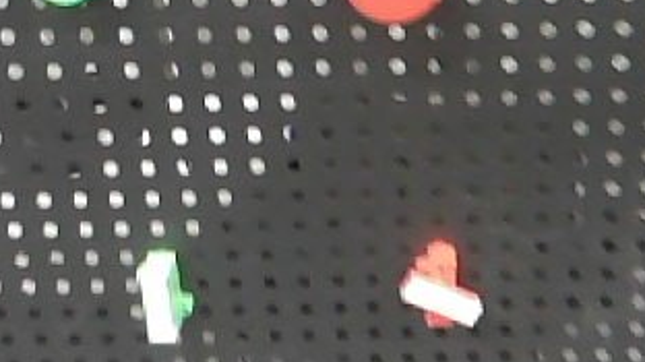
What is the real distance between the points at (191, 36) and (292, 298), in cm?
13.9
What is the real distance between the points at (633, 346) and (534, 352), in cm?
4.9
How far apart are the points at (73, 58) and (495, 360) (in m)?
0.243
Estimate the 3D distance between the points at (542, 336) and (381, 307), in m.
0.080
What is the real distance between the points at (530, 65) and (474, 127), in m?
0.038
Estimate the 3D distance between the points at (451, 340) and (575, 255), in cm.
7.6
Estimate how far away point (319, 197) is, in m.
0.457
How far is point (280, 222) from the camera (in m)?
0.461
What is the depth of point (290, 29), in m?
0.420
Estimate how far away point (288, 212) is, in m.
0.459
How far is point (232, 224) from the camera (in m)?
0.461
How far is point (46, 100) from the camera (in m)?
0.434
